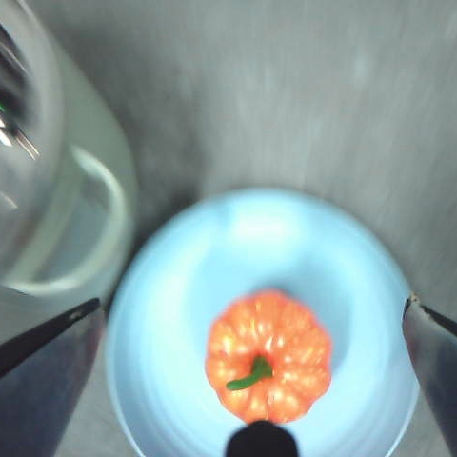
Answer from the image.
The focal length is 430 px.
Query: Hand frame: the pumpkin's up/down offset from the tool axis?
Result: 83 mm down
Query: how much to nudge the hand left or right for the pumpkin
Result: 8 mm right
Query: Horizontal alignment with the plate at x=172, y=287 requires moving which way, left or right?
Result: left
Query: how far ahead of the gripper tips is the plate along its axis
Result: ~157 mm
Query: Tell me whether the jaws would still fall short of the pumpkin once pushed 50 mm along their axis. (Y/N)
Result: Y
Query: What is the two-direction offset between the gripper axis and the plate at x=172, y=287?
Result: 59 mm left, 79 mm down
